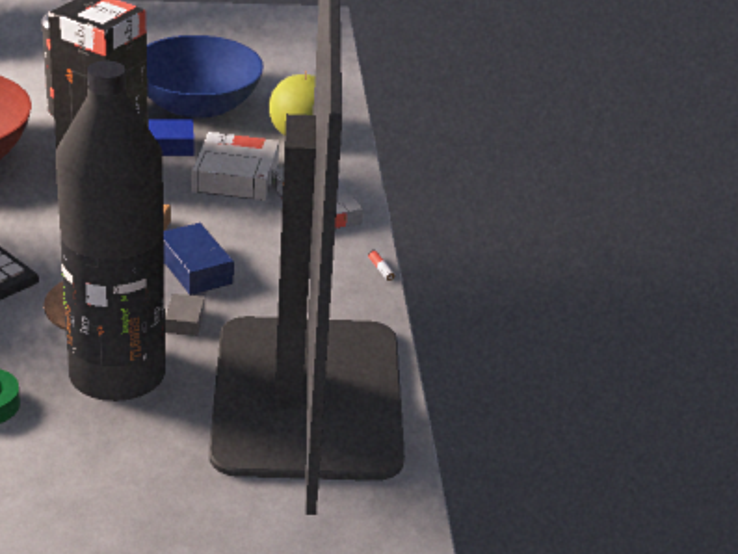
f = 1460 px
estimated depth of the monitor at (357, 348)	4.6 ft
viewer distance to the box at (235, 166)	5.3 ft
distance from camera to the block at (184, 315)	4.6 ft
